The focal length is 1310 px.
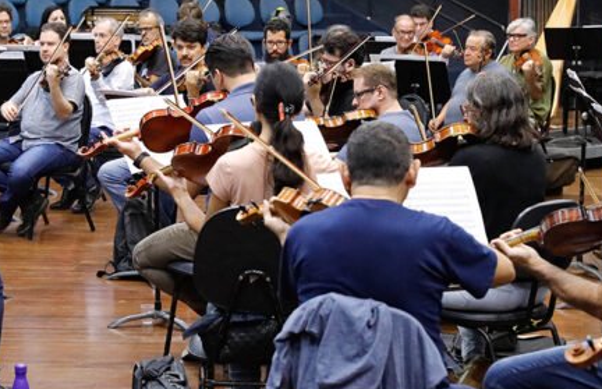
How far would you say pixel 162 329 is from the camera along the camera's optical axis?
6125 millimetres

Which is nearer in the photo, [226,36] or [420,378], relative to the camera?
[420,378]

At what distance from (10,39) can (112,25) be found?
1485 mm

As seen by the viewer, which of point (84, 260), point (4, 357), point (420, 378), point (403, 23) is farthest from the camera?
point (403, 23)

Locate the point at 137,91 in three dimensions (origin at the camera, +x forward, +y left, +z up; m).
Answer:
(7.83, 0.98, 0.62)

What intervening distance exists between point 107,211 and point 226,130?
12.8 ft

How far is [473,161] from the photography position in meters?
4.96

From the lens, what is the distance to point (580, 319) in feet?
20.8

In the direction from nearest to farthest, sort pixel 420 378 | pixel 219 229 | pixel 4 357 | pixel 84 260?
pixel 420 378 → pixel 219 229 → pixel 4 357 → pixel 84 260

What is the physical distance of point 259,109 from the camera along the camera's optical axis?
14.8 ft

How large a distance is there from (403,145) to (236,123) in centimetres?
134

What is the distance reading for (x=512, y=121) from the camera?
4.99m

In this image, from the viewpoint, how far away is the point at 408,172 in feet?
11.2

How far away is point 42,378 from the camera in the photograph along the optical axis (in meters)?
5.31

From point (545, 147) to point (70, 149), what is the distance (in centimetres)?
299

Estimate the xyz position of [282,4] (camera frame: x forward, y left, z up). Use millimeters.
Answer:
(12817, 184, 1857)

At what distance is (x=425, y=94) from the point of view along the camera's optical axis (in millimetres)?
8035

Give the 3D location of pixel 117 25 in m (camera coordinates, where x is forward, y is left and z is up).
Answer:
(8.98, 1.26, 1.16)

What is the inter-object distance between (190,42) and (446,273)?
4.15 m

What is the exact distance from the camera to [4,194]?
26.2 ft

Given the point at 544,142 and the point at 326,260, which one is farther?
the point at 544,142

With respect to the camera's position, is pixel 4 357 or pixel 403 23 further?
pixel 403 23

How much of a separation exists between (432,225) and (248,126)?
1.91 metres
